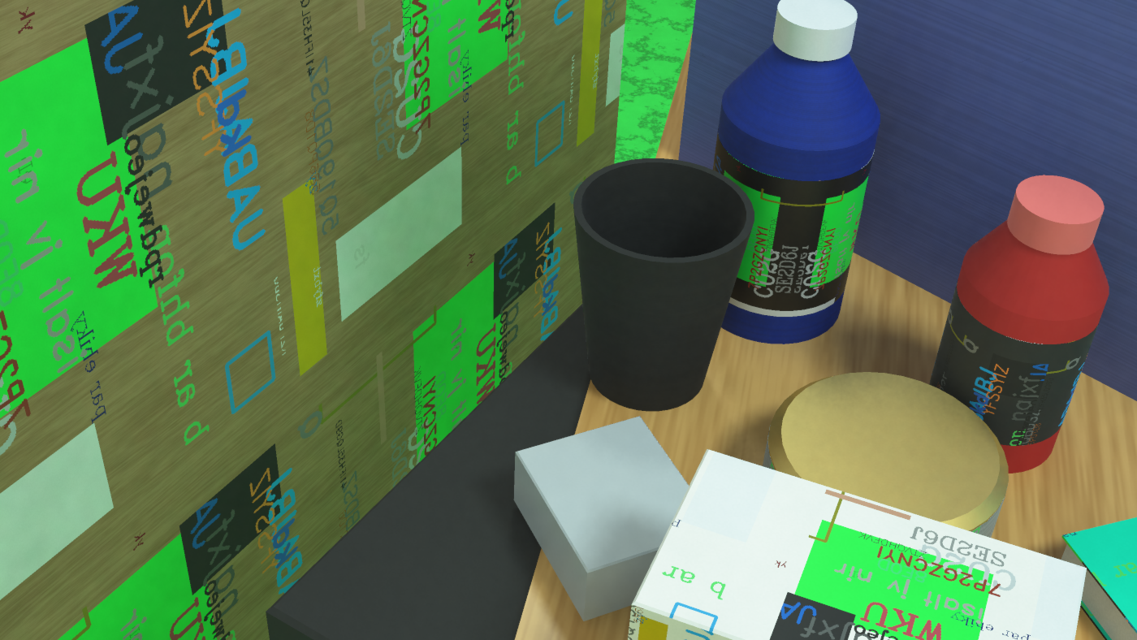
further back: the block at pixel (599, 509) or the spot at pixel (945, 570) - the block at pixel (599, 509)
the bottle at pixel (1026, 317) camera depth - 50.1 cm
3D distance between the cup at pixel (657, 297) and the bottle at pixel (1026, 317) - 13.0 cm
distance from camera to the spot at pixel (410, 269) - 113.5 cm
